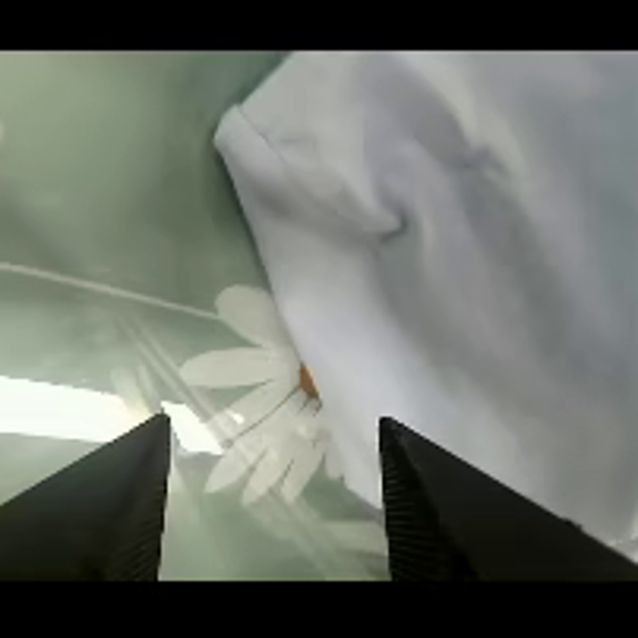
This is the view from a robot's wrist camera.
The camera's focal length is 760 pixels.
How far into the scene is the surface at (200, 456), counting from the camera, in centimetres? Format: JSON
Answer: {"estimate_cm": 22.4}
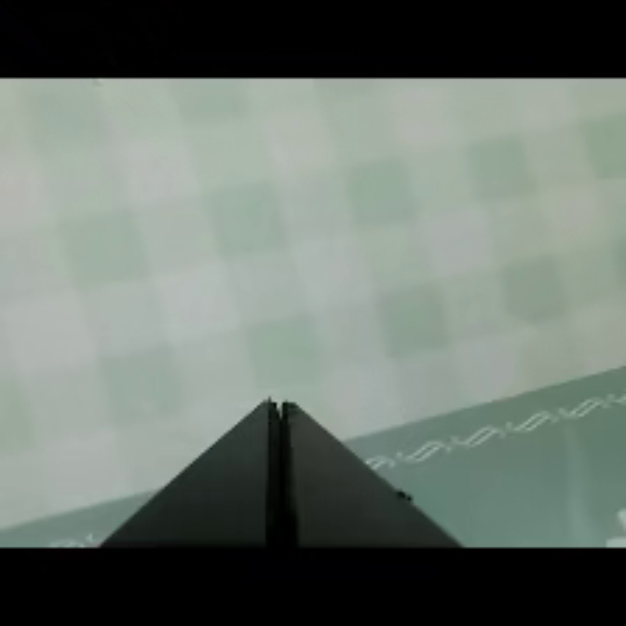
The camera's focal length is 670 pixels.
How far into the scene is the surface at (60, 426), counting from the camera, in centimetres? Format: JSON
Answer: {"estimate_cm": 34.4}
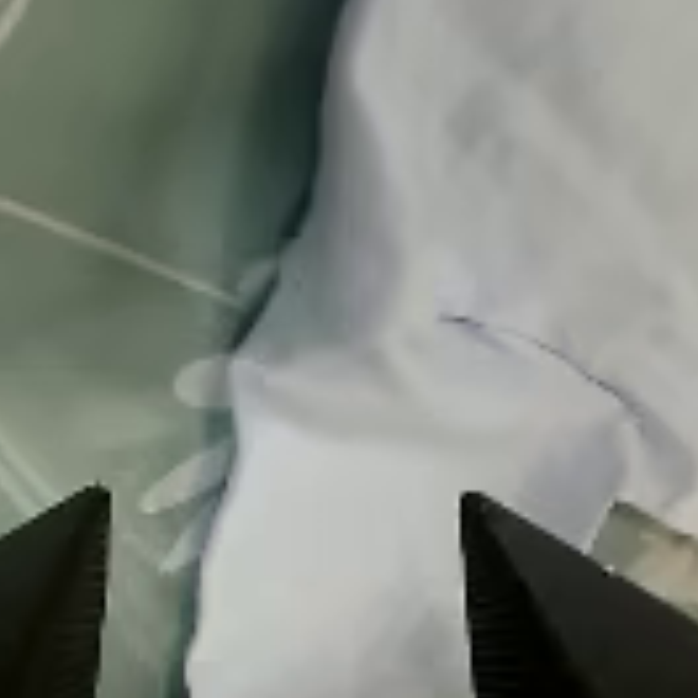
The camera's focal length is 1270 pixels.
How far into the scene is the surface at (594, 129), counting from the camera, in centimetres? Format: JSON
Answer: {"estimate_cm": 27.3}
